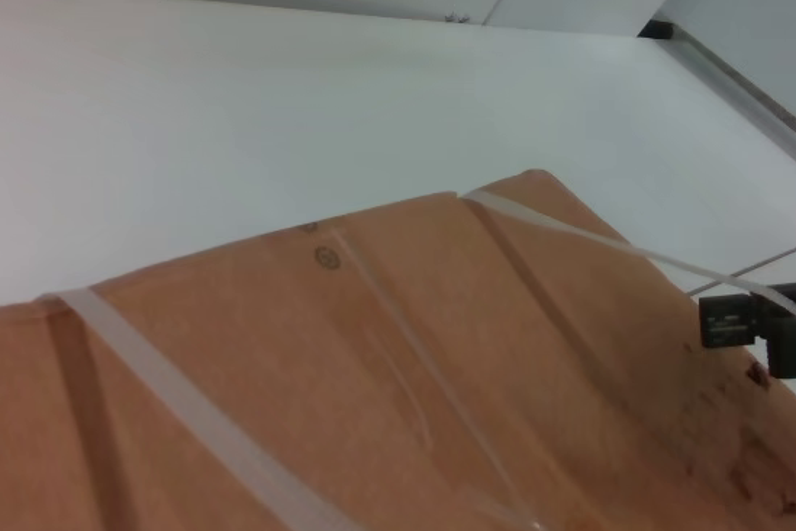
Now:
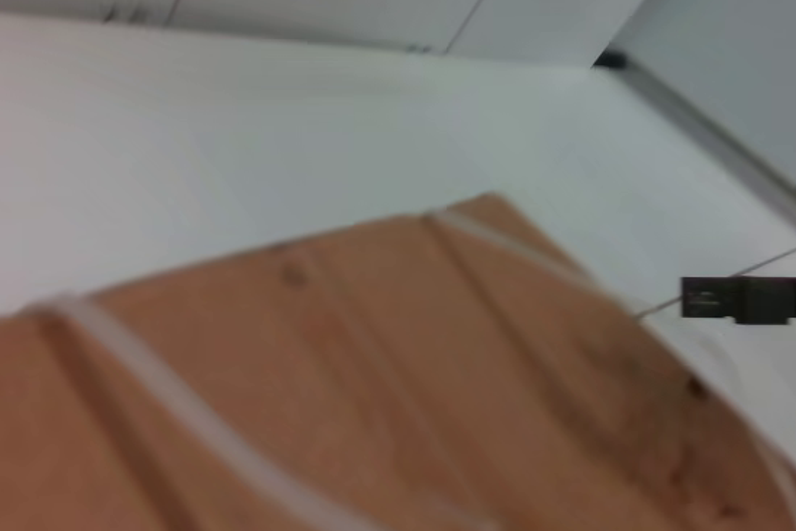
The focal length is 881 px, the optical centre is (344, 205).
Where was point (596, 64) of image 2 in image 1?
[641, 35]
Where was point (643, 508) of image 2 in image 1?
[701, 505]
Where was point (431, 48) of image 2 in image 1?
[469, 19]
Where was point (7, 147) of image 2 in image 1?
[28, 124]
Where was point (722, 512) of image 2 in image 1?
[784, 510]
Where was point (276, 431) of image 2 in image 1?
[310, 424]
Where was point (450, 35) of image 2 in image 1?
[489, 5]
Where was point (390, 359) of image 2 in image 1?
[430, 346]
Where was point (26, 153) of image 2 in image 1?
[48, 130]
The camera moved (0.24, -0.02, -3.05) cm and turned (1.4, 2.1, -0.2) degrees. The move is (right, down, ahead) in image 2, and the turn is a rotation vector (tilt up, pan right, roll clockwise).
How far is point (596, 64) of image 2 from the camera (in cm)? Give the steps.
Match in image 1: (641, 35)
Lens distortion: small
With the camera's turn undone = (641, 35) rotated by (-1.4, -2.1, 0.2) degrees = (605, 60)
Disparity in x = 605 - 596 = 9 px, too small to triangulate
Depth by eye ≈ 129.5 cm
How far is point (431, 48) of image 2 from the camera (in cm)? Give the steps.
Match in image 1: (469, 19)
Lens distortion: small
With the camera's turn undone = (469, 19) rotated by (-1.4, -2.1, 0.2) degrees = (436, 43)
Disparity in x = 436 - 431 = 5 px, too small to triangulate
Depth by eye ≈ 99.9 cm
